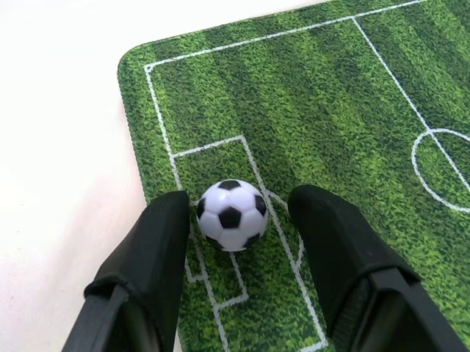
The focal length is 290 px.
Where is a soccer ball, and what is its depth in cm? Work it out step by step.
Pixel: (231, 216)
Edge pixels: (210, 187), (254, 242)
Size in pixels = √((254 - 210)² + (242 - 187)²) = 70 px
Actual size ≈ 2.2 cm
Distance = focal length × actual size / size in pixels = 290 × 2.2 / 70 = 9.1 cm
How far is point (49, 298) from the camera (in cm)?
10.8
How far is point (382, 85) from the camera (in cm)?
13.4
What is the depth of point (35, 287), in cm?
10.9
